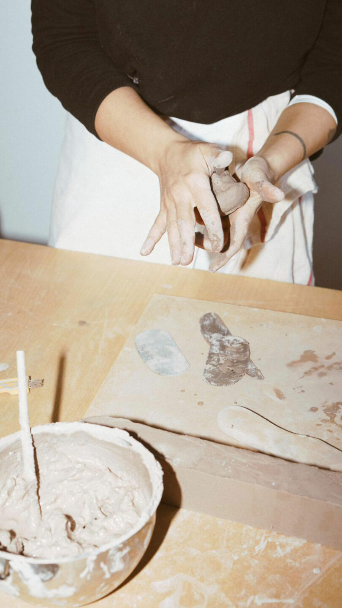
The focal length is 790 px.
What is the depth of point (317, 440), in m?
0.975
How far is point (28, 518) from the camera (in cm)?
84.6
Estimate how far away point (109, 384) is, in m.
1.052
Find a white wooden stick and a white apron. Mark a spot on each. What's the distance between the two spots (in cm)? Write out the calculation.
White wooden stick: at (25, 423), depth ≈ 83.8 cm
White apron: at (132, 199), depth ≈ 143.4 cm
Offset across the image ≈ 32.6 cm
Depth offset = 143.4 − 83.8 = 59.6 cm
Straight-line distance = √(offset across the image² + depth offset²) = √(32.6² + 59.6²) = 67.9 cm
